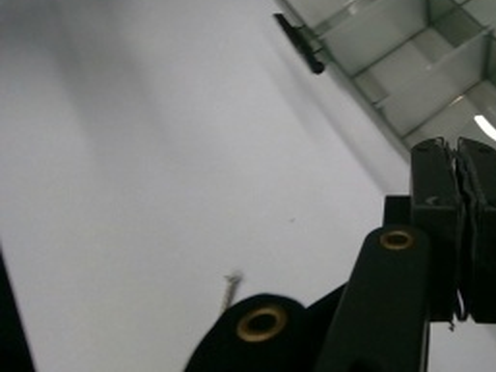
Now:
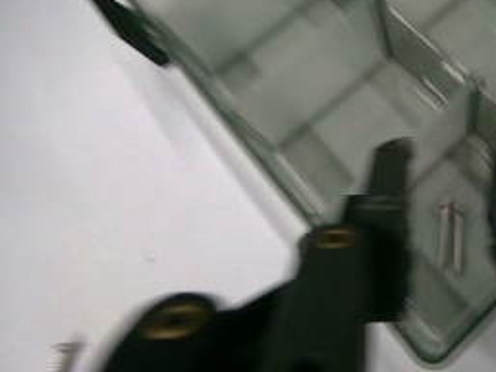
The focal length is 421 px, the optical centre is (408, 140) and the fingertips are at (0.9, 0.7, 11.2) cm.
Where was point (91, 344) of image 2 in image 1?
[247, 279]
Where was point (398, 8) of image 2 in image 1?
out of view
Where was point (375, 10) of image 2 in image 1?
[485, 44]
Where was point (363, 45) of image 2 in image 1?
[469, 68]
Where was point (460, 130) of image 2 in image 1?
out of view
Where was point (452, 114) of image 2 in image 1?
out of view
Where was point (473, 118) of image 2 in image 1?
out of view
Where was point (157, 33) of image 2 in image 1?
[317, 49]
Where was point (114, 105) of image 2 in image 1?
[262, 101]
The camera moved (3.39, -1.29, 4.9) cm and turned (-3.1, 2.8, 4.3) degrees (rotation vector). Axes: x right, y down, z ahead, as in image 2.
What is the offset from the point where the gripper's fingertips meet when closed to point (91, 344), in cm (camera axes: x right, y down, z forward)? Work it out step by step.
Match in image 1: (247, 279)
Lens distortion: small
With the camera's turn undone = (247, 279) rotated by (3.1, -2.8, -4.3) degrees = (236, 269)
Shift in x = 236 - 91 = 145 px
Pixels from centre = 236 - 408 = -172 px
Depth = (focal length × move right - pixels from centre × move ahead) / shift = (421 × 3.39 - (-172) × 4.9) / 145 = (1427.19 - (-842.8)) / 145 = 2269.99 / 145 = 15.7 cm
Right of the camera = (x - centre x) × depth / focal length = (91 - 408) × 15.7 / 421 = -11.8 cm
Down from the camera = (y - centre y) × depth / focal length = (344 - 140) × 15.7 / 421 = 7.6 cm
Offset = (right, down, depth) - fingertips = (-11.8, 7.6, 15.7) - (0.9, 0.7, 11.2) = (-12.7, 6.9, 4.5) cm
Between the fingers? no
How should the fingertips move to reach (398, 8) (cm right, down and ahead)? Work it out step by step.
Match in image 1: out of view, so can't triangulate
Estimated depth ≈ 16.0 cm
Right of the camera = (x - centre x) × depth / focal length = (398 - 408) × 16.0 / 421 = -0.4 cm
Down from the camera = (y - centre y) × depth / focal length = (8 - 140) × 16.0 / 421 = -5.0 cm
Offset = (right, down, depth) - fingertips = (-0.4, -5.0, 16.0) - (0.9, 0.7, 11.2) = (-1.3, -5.7, 4.8) cm
Between the fingers? no
